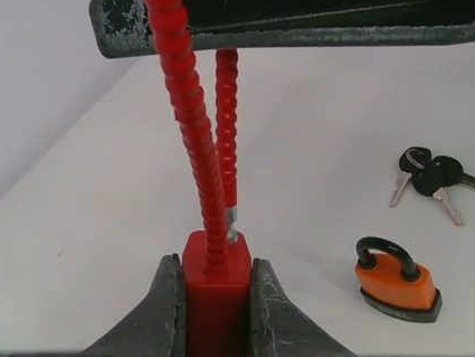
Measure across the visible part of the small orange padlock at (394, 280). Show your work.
True span ≈ 5.7 cm
Edge pixels: (356, 261), (442, 304)
Span in the image = √((442 - 356)² + (304 - 261)²) = 96 px
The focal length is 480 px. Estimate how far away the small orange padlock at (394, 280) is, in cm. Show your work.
Distance from the camera = focal length · true span / span in the image = 480 · 5.7 / 96 = 28.5 cm
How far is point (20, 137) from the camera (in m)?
0.61
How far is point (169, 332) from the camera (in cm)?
8.8
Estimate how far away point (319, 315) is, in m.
0.32
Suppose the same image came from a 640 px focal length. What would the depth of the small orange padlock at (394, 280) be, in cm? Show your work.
Distance from the camera = focal length · true span / span in the image = 640 · 5.7 / 96 = 38.0 cm
